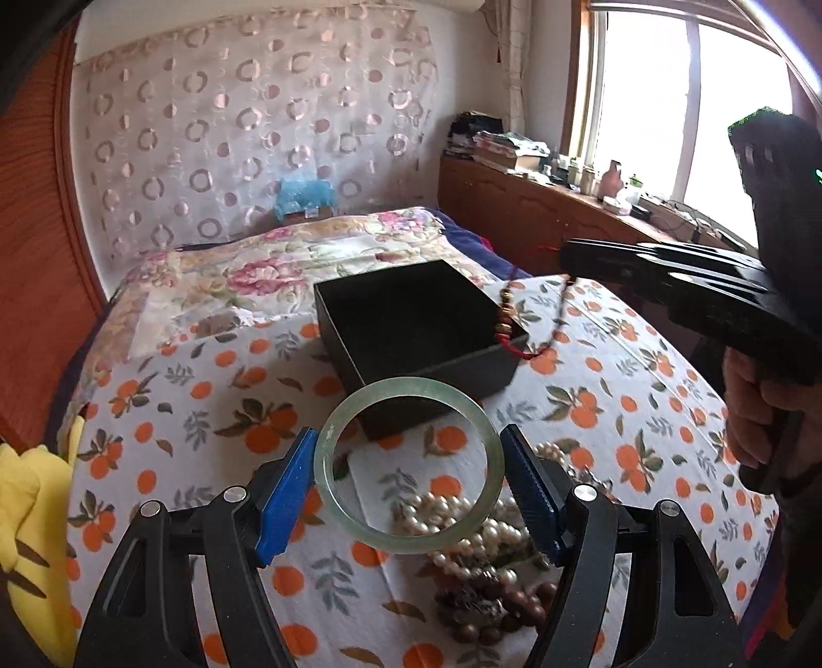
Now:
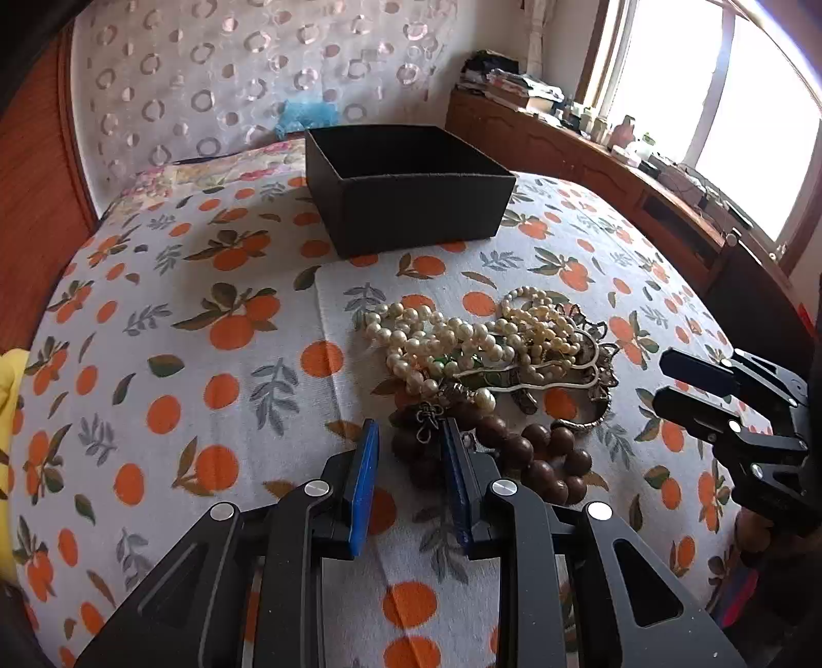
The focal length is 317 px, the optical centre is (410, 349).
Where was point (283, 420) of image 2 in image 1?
[346, 604]
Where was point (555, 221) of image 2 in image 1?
[563, 341]
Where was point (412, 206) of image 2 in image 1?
hidden
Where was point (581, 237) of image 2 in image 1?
[589, 355]
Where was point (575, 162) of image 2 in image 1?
[568, 220]
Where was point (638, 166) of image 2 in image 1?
[629, 212]
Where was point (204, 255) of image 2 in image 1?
[234, 431]
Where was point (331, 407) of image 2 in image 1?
[384, 591]
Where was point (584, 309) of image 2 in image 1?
[594, 449]
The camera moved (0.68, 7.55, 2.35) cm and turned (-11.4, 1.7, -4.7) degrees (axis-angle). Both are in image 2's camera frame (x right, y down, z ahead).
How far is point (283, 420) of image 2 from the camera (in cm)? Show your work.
In image 1: (346, 604)
Lens distortion: too large to triangulate
Depth ≈ 12.7 cm
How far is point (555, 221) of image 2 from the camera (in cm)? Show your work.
In image 1: (563, 341)
Lens distortion: too large to triangulate
Depth ≈ 28.4 cm
